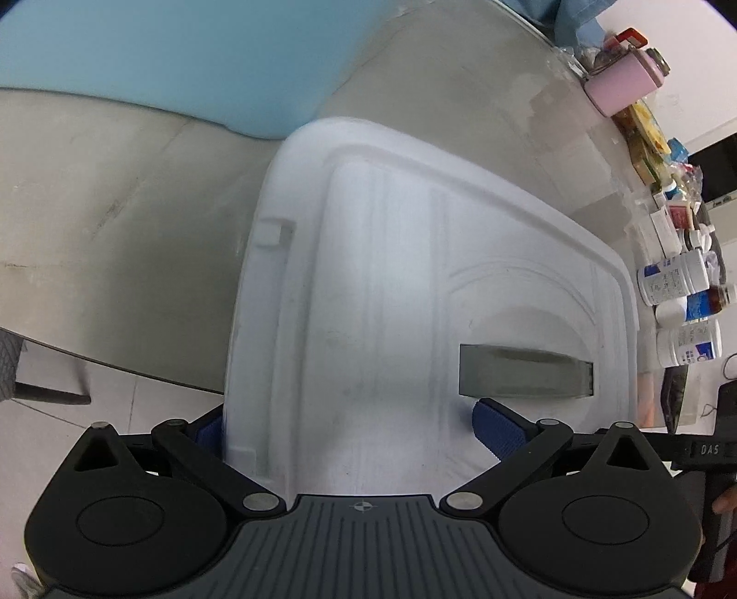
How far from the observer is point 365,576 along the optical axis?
0.136 feet

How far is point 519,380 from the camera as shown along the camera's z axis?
16.3 cm

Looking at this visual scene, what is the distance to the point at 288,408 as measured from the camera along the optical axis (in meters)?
0.116

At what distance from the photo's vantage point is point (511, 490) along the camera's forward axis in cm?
6.2

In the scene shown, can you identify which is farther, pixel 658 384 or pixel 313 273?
pixel 658 384

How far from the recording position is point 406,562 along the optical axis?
0.044 m

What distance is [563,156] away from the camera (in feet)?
0.866

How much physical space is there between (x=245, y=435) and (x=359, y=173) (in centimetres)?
11.2

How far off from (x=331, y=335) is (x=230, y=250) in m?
0.050

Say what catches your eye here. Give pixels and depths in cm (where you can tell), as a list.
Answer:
- large white plastic lid (395, 295): 13.9 cm
- grey slot handle (525, 371): 16.6 cm
- pink container (621, 85)
- light blue bin (175, 60): 9.1 cm

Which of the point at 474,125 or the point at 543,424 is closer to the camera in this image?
the point at 543,424

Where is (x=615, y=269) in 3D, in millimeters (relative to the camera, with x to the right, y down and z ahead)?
(202, -44, 226)

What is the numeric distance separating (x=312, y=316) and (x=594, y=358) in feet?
0.638

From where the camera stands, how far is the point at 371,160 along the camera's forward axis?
0.464 ft

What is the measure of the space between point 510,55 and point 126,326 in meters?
0.454

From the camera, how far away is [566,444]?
0.079 metres

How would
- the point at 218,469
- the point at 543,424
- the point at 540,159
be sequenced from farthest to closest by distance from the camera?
the point at 540,159 → the point at 543,424 → the point at 218,469

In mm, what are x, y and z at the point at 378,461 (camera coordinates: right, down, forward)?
(4, 53, 124)
